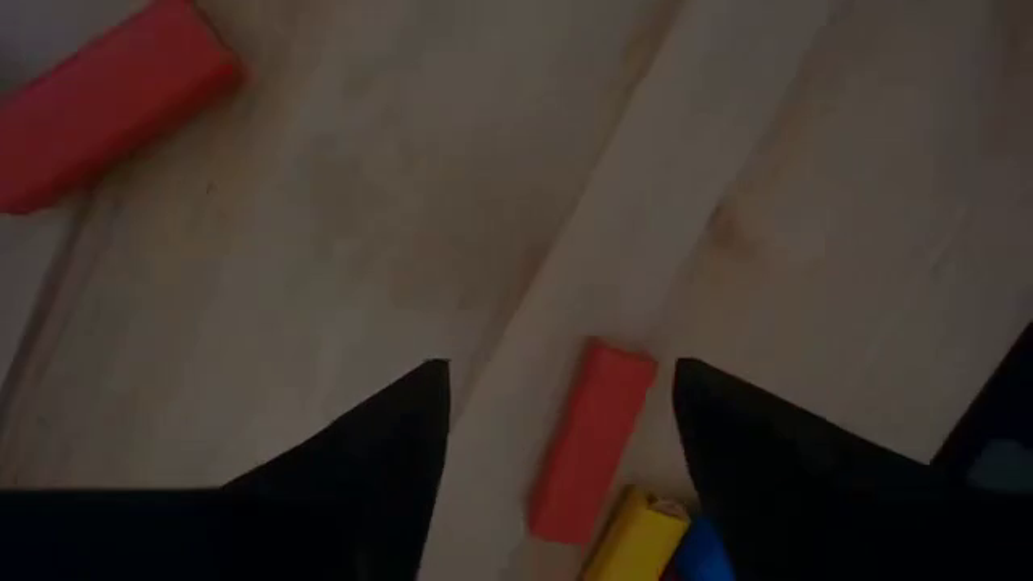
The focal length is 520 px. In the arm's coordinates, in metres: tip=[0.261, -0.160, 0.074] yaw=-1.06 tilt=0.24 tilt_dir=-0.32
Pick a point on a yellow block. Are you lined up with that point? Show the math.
Yellow block: pixel (648, 530)
Where the gripper would land: (510, 308)
Gap right in the image ≈ 0.049 m
Gap up in the image ≈ -0.085 m
Image right, in the arm's axes = (cos(yaw), sin(yaw)) = (cos(-1.06), sin(-1.06)) = (0.489, -0.872)
Image up, in the arm's axes = (-sin(yaw), cos(yaw)) = (0.872, 0.489)
Move = gap right × image right + gap up × image up = 0.049 × (0.489, -0.872) + (-0.085) × (0.872, 0.489) = (-0.050, -0.084) m
Goal = tip + move = (0.261, -0.160) + (-0.050, -0.084) = (0.211, -0.244) m
Length of the move = √((-0.050)² + (-0.084)²) = 0.098 m
Lined up (within 0.02 m)? 0.098 ≥ 0.02, so no
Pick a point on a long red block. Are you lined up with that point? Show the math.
Long red block: pixel (149, 73)
Where the gripper would land: (510, 308)
Gap right in the image ≈ -0.101 m
Gap up in the image ≈ 0.074 m
Image right, in the arm's axes = (cos(yaw), sin(yaw)) = (cos(-1.06), sin(-1.06)) = (0.489, -0.872)
Image up, in the arm's axes = (-sin(yaw), cos(yaw)) = (0.872, 0.489)
Move = gap right × image right + gap up × image up = -0.101 × (0.489, -0.872) + 0.074 × (0.872, 0.489) = (0.015, 0.124) m
Goal = tip + move = (0.261, -0.160) + (0.015, 0.124) = (0.276, -0.036) m
Length of the move = √(0.015² + 0.124²) = 0.125 m
Lined up (within 0.02 m)? 0.125 ≥ 0.02, so no
